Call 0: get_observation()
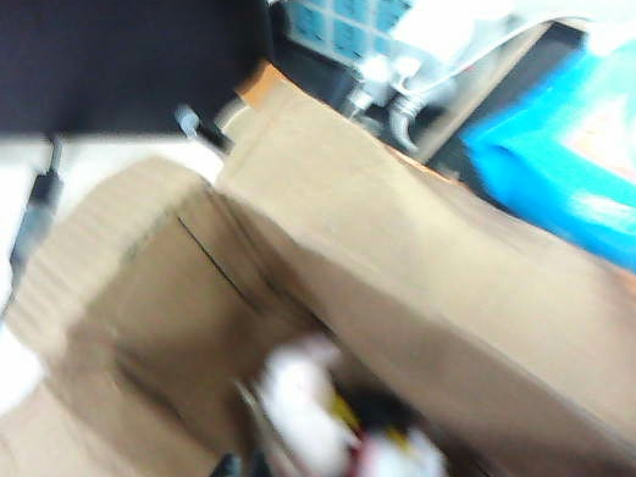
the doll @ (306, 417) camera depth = 10.4 inches
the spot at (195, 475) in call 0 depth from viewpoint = 7.8 inches
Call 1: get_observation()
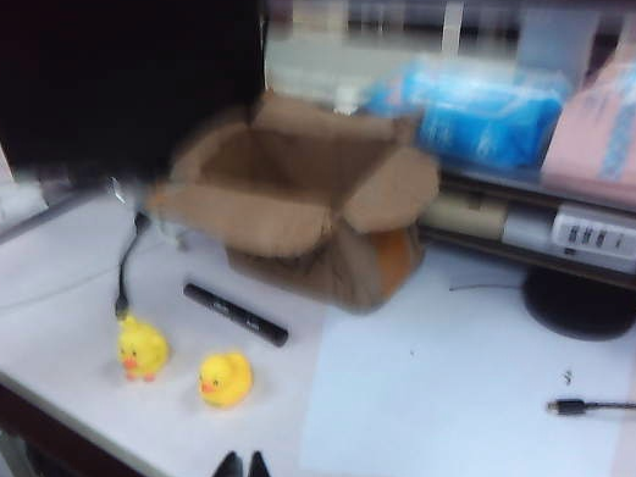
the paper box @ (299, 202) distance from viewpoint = 19.2 inches
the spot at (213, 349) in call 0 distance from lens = 12.5 inches
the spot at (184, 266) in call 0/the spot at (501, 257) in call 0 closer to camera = The spot at (501, 257) in call 0
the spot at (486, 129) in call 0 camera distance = 9.9 inches
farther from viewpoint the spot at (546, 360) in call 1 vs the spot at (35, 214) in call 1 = The spot at (35, 214) in call 1
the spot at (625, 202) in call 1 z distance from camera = 18.9 inches
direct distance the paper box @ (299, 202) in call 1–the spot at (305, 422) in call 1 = 7.3 inches
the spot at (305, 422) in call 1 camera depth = 17.7 inches
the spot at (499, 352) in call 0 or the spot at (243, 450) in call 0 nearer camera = The spot at (499, 352) in call 0
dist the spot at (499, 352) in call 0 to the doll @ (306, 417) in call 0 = 4.6 inches
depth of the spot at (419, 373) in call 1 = 19.3 inches
